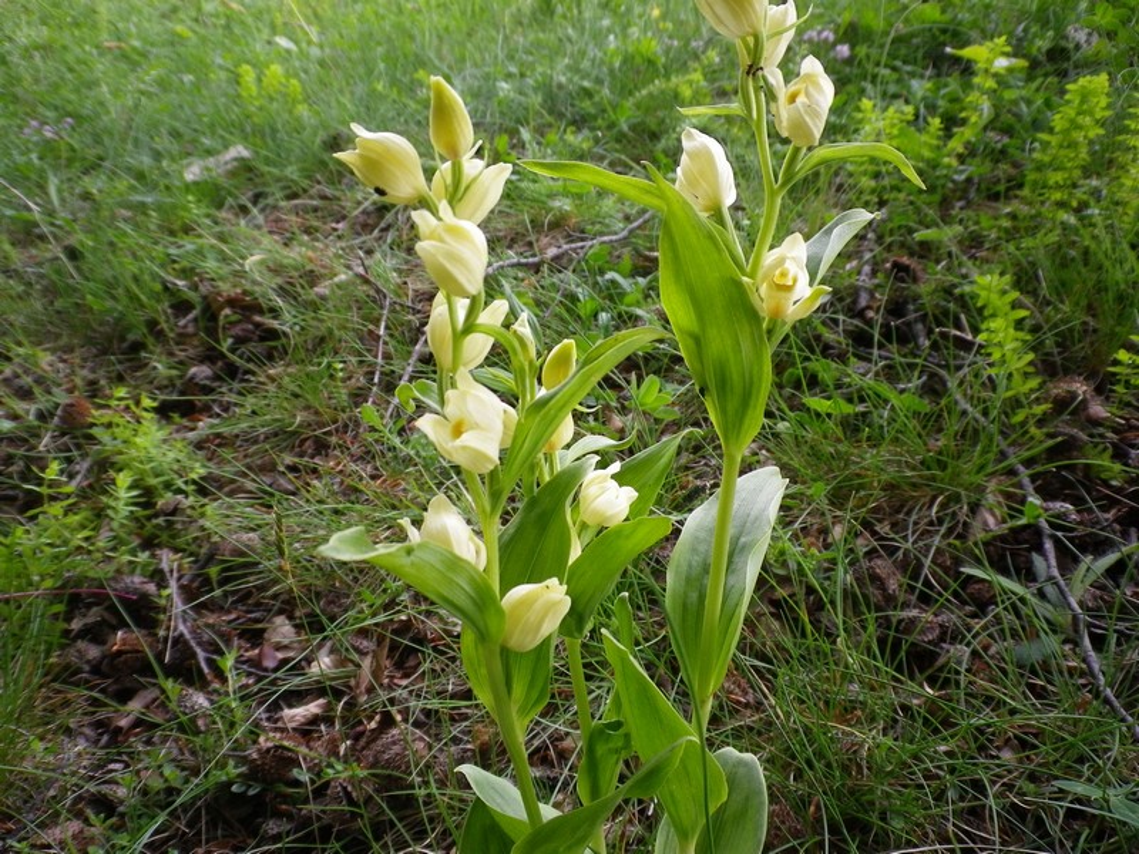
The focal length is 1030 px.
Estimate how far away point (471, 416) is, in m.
0.279
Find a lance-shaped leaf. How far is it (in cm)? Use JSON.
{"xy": [714, 322], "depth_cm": 30.6}
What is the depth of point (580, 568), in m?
0.320
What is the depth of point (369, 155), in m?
0.273
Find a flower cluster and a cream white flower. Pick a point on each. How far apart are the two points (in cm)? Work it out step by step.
Flower cluster: pixel (467, 346), depth ≈ 29.9 cm
Cream white flower: pixel (470, 424), depth ≈ 28.0 cm
Offset in the image plane ≈ 2.3 cm
Depth offset = 29.9 - 28.0 = 1.9 cm
Total distance = √(offset in the image plane² + depth offset²) = √(2.3² + 1.9²) = 3.0 cm
